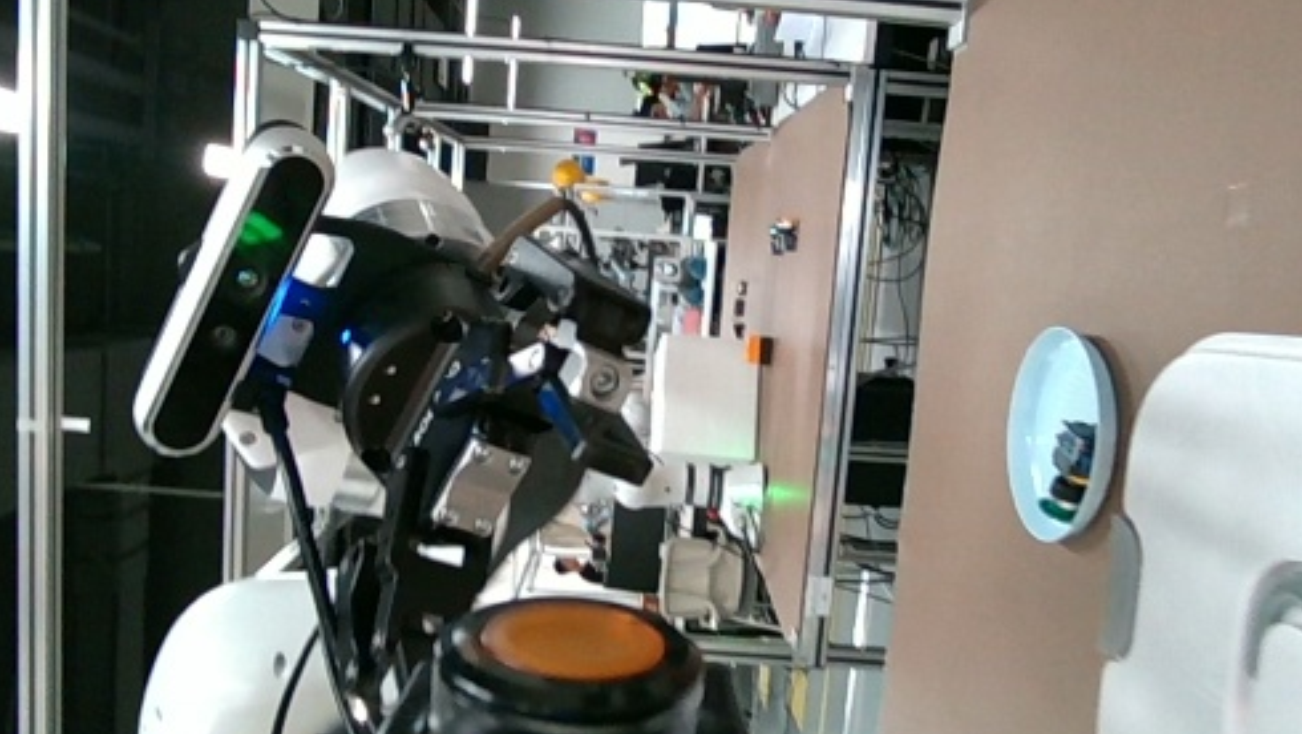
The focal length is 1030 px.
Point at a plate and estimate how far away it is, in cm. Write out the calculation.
Position in the image: (1064, 386)
Endpoints: (1062, 328), (1062, 538)
Size in pixels = 538 − 328 = 210 px
Actual size ≈ 17.8 cm
Depth = focal length × actual size / size in pixels = 1030 × 17.8 / 210 = 87.3 cm
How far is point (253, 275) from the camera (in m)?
0.284
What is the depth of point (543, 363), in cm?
33.4
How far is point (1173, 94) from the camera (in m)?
0.769
